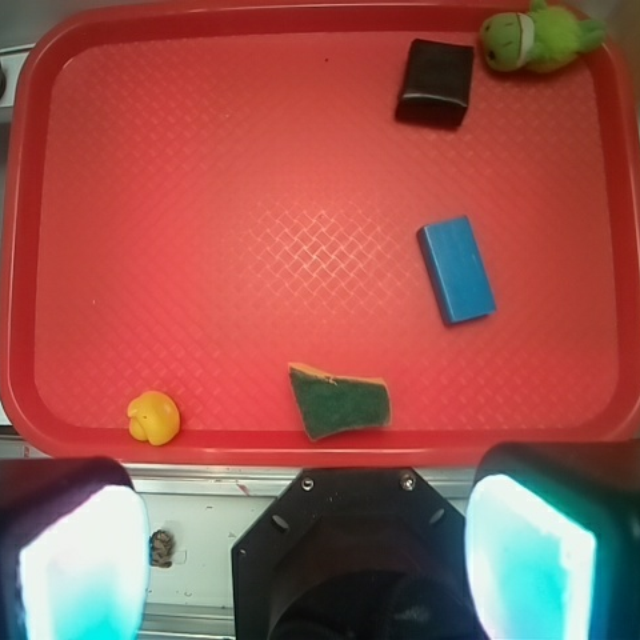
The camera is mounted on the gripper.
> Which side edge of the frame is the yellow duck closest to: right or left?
left
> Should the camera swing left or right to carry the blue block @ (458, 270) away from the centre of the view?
left
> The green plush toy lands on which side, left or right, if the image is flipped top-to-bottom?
right
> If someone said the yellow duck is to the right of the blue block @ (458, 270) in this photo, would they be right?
no
